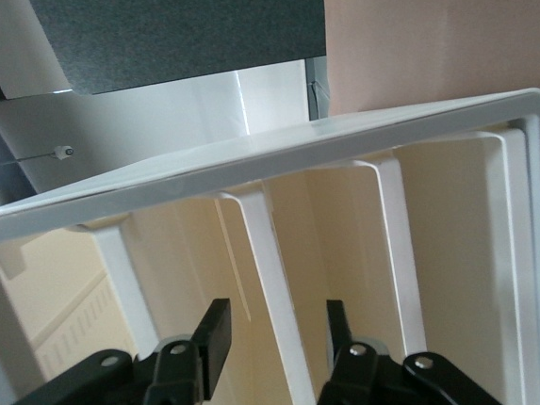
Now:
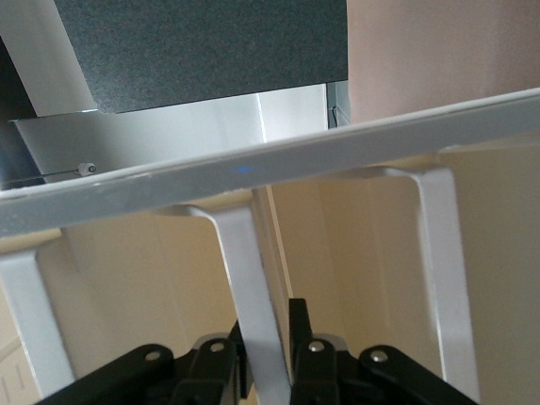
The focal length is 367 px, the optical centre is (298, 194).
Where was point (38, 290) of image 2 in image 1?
[122, 252]
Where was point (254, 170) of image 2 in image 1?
[267, 166]
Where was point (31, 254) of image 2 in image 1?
[117, 228]
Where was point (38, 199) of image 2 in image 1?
[124, 191]
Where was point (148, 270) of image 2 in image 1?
[176, 241]
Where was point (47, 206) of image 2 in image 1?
[130, 196]
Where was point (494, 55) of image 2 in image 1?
[443, 59]
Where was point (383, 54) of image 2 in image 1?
[357, 46]
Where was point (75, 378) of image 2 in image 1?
[148, 311]
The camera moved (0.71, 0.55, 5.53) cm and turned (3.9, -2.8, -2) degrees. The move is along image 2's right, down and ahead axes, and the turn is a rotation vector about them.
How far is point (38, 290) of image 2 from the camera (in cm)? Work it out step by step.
Same point in image 1: (122, 252)
Lens distortion: small
Corrected for the turn = (122, 252) rotated by (-3.9, 2.8, 2) degrees = (139, 270)
Parallax in x = 139 - 38 = 101 px
Pixels from centre = 139 - 298 = -159 px
Depth = (focal length * move right - pixels from centre * move ahead) / parallax = (367 * 0.71 - (-159) * 5.53) / 101 = (260.57 - (-879.27)) / 101 = 1139.84 / 101 = 11.3 cm
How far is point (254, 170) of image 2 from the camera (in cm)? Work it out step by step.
Same point in image 1: (267, 166)
Lens distortion: small
Corrected for the turn = (267, 166) rotated by (-3.9, 2.8, 2) degrees = (286, 190)
Parallax in x = 286 - 254 = 32 px
Pixels from centre = 286 - 298 = -12 px
Depth = (focal length * move right - pixels from centre * move ahead) / parallax = (367 * 0.71 - (-12) * 5.53) / 32 = (260.57 - (-66.36)) / 32 = 326.93 / 32 = 10.2 cm
